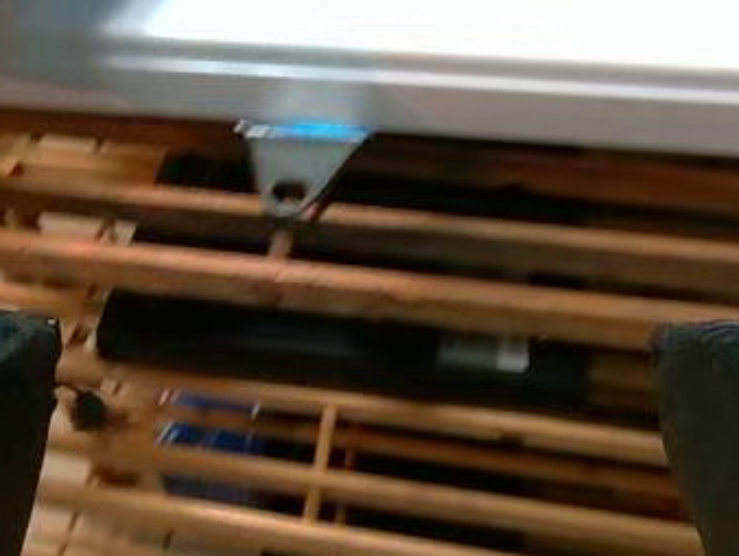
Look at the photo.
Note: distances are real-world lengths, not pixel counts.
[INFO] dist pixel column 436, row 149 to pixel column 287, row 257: 0.07 m
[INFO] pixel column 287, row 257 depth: 0.30 m
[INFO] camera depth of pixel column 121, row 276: 0.29 m
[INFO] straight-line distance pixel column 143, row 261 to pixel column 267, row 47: 0.09 m
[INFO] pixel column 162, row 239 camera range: 0.31 m
